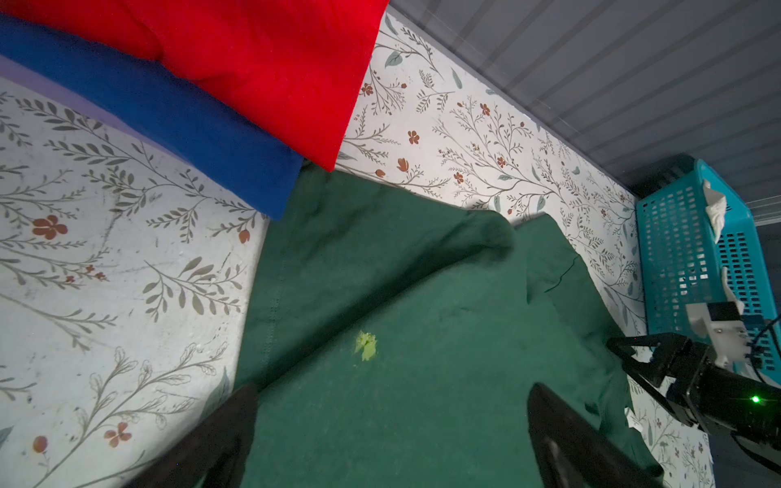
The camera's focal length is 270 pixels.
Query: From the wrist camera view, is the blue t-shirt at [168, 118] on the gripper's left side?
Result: Yep
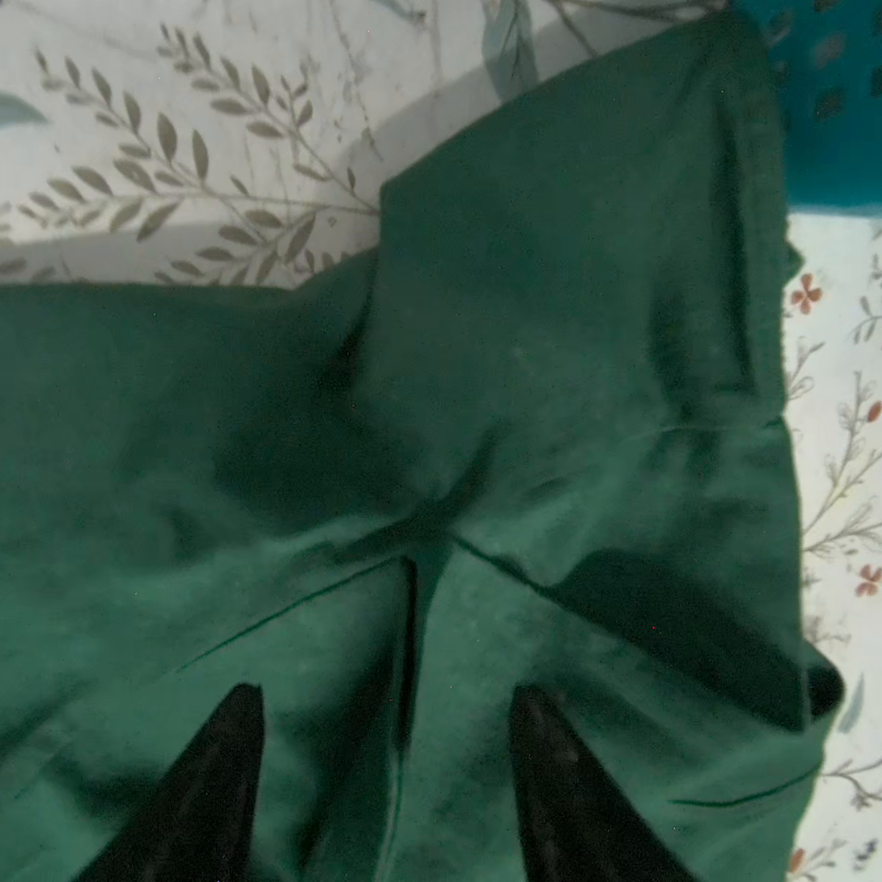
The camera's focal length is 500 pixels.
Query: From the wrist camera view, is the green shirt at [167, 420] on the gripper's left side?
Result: Yep
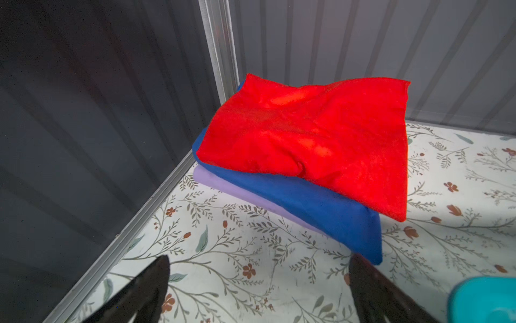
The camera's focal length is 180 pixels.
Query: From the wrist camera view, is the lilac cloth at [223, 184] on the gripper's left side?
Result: Yep
